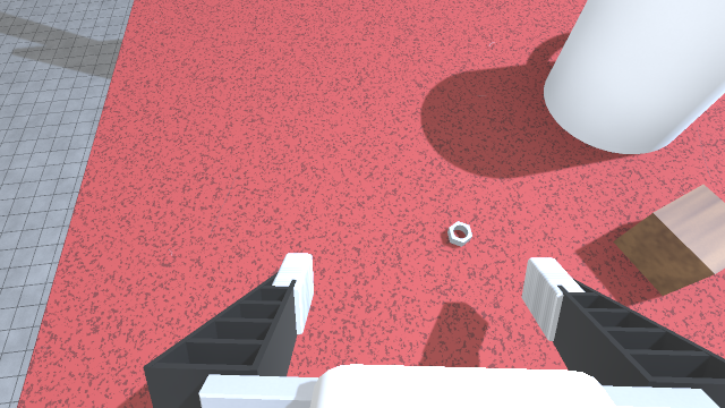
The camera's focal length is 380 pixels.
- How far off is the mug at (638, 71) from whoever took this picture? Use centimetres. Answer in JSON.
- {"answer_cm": 16.5}
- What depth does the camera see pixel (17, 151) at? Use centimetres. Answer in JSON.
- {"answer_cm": 129.9}
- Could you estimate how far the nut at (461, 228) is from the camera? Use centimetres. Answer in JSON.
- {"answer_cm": 18.1}
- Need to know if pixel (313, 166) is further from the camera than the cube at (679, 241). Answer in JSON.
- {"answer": true}
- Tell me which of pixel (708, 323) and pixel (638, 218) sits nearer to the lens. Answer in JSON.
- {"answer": "pixel (708, 323)"}
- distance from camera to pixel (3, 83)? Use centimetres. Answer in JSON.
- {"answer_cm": 146.0}
